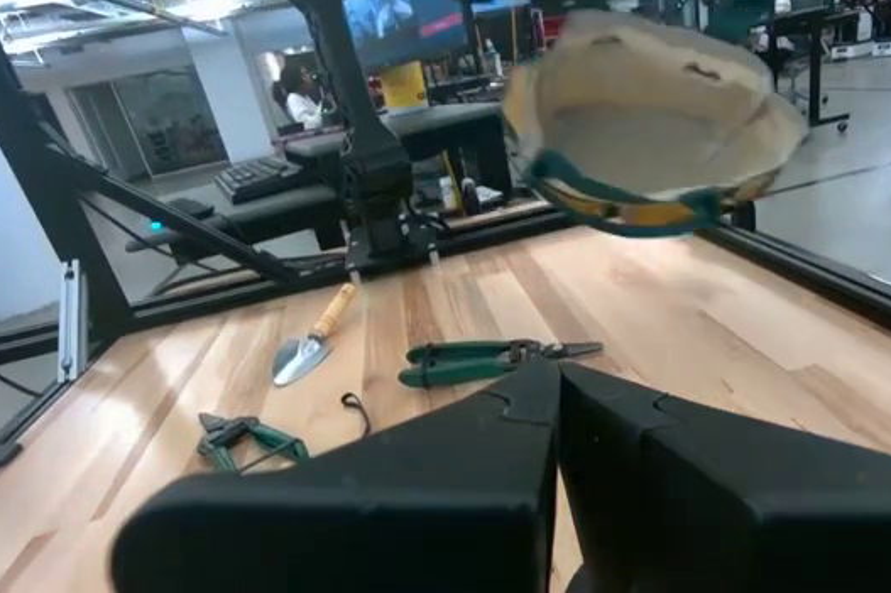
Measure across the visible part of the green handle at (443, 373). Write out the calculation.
Physical span ≈ 9.1 cm
Edges: (399, 379), (506, 365)
Span in pixels = √((506 - 399)² + (379 - 365)²) = 108 px
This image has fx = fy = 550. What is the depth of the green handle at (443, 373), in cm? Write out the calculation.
Distance = focal length · physical span / span in pixels = 550 · 9.1 / 108 = 46.3 cm
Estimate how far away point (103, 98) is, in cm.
403.9
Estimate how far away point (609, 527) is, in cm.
7.6
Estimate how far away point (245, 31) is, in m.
4.14
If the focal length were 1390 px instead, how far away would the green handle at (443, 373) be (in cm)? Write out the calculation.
Distance = focal length · physical span / span in pixels = 1390 · 9.1 / 108 = 117.1 cm
